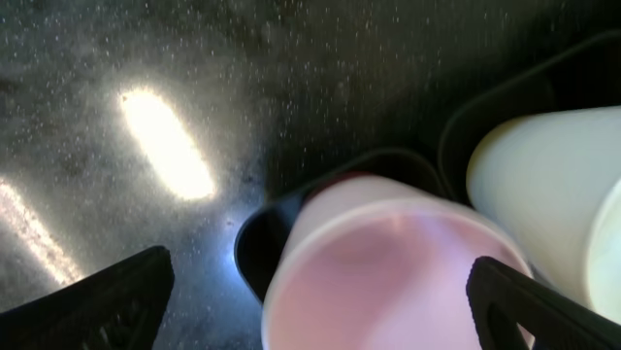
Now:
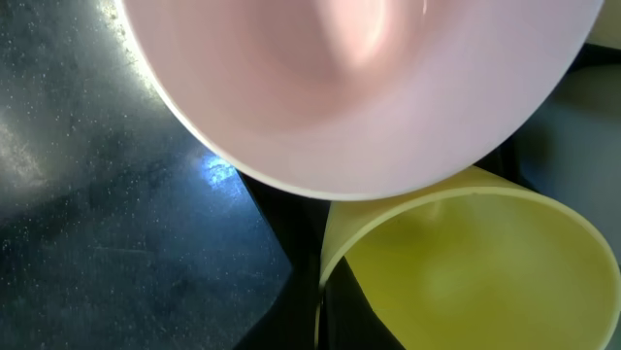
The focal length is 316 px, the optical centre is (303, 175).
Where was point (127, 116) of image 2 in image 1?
[207, 312]
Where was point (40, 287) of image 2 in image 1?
out of view
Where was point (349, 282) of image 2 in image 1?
on the gripper
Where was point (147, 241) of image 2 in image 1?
out of view
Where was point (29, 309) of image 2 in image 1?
out of view
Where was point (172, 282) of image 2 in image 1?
out of view
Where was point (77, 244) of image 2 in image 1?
out of view
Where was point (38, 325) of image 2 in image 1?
out of view
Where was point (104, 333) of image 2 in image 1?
out of view
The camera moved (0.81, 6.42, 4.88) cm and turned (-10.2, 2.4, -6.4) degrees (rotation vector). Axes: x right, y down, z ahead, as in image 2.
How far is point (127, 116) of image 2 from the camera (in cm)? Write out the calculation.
Same point in image 1: (207, 312)
Lens distortion: small
Corrected for the turn = (207, 312) rotated by (10.2, -2.4, 6.4) degrees = (187, 239)
Disparity in y = 239 - 116 = 123 px
Pixels from centre = 239 - 175 = 64 px
Depth = (focal length * move down - pixels from centre * move ahead) / disparity = (316 * 6.42 - 64 * 4.88) / 123 = (2028.72 - 312.32) / 123 = 1716.4 / 123 = 14.0 cm
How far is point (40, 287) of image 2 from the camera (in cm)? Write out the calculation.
Same point in image 1: out of view, so can't triangulate
Depth by eye ~ 16.8 cm
